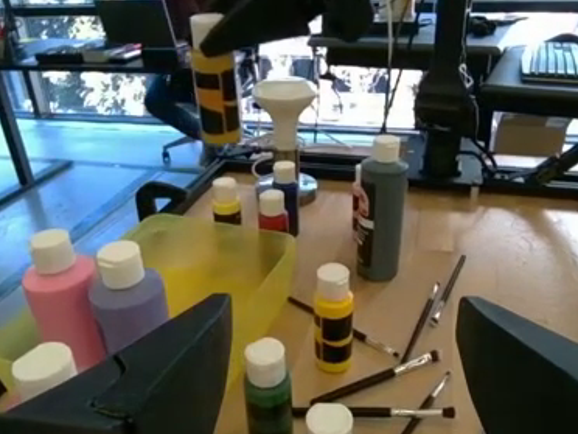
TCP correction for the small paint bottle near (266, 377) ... Left: 0.03 meters, then down: 0.15 meters.
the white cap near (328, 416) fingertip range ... 0.20 meters.
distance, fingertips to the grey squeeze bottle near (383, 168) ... 0.43 meters.
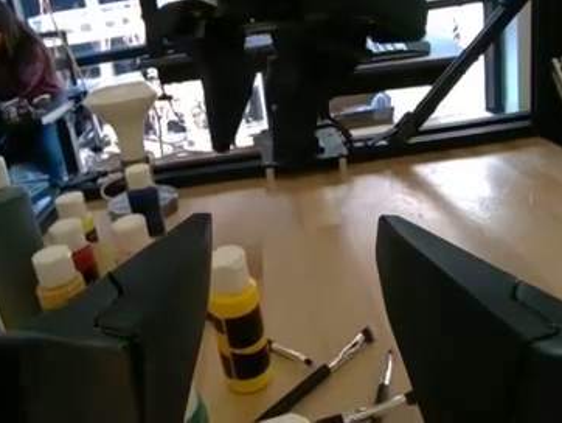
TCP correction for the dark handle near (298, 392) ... Right: 0.02 meters, then down: 0.21 meters.
